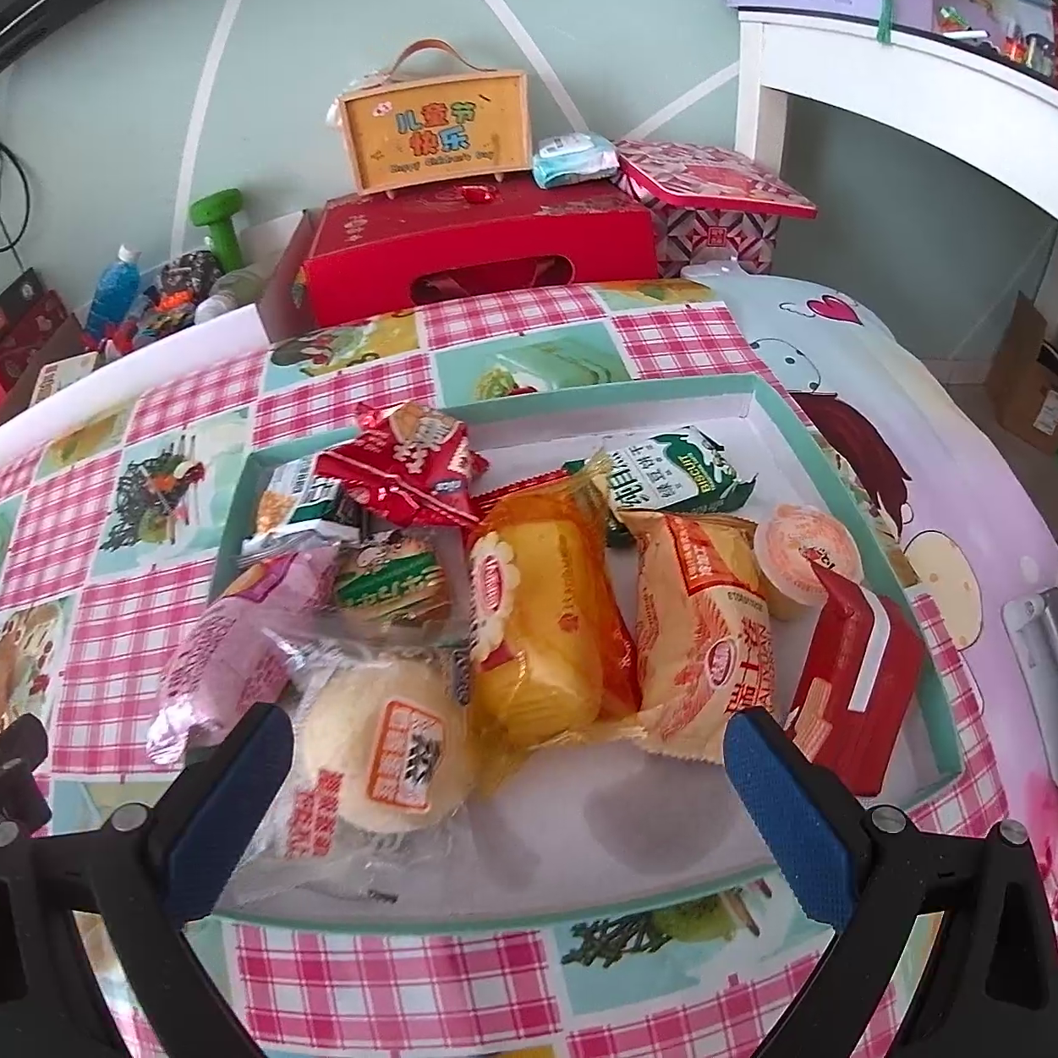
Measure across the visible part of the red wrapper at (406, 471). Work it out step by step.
Physical size ≈ 5.1 cm
Endpoints: (384, 517), (437, 410)
Size in pixels = √((437 − 384)² + (517 − 410)²) = 119 px
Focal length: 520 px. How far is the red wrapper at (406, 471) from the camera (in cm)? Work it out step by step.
Depth = focal length × physical size ÷ size in pixels = 520 × 5.1 ÷ 119 = 22.3 cm
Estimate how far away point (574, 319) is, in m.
0.325
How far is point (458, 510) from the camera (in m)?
0.213
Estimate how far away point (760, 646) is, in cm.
16.1
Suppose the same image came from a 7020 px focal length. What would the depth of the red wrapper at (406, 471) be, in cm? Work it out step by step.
Depth = focal length × physical size ÷ size in pixels = 7020 × 5.1 ÷ 119 = 300.9 cm
